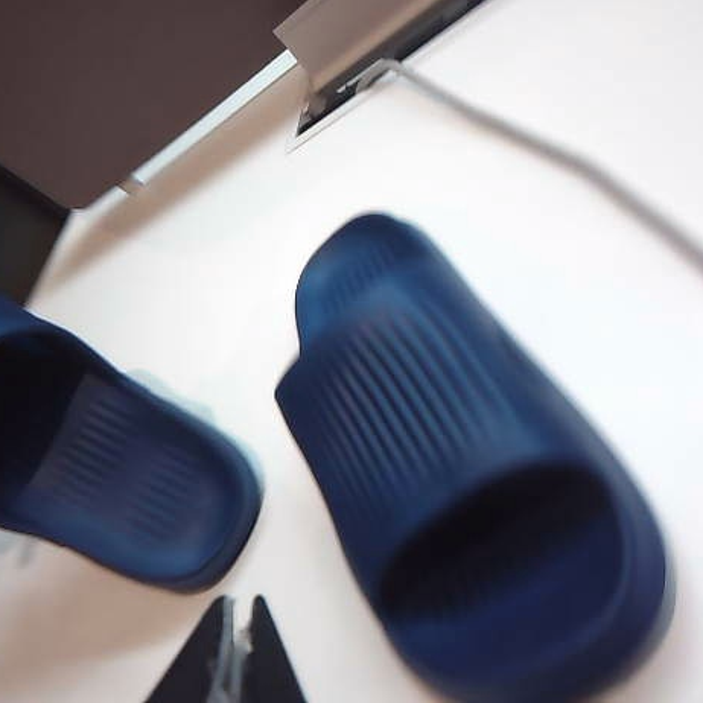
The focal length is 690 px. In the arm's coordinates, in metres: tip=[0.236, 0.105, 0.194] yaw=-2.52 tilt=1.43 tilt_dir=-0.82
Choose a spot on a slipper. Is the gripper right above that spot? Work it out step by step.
Slipper: pixel (501, 542)
Where the gripper would land: below the picture
Offset right in the picture ≈ -0.030 m
Offset up in the picture ≈ 0.087 m
Picture right, in the arm's axes = (cos(yaw), sin(yaw)) = (cos(-2.52), sin(-2.52)) = (-0.813, -0.582)
Picture up, in the arm's axes = (-sin(yaw), cos(yaw)) = (0.582, -0.813)
Move = offset right × picture right + offset up × picture up = -0.030 × (-0.813, -0.582) + 0.087 × (0.582, -0.813) = (0.075, -0.053) m
New position = tip + move = (0.236, 0.105) + (0.075, -0.053) = (0.311, 0.052) m
Distance to move = √(0.075² + (-0.053)²) = 0.092 m
Lined up (within 0.02 m)? 0.092 ≥ 0.02, so no
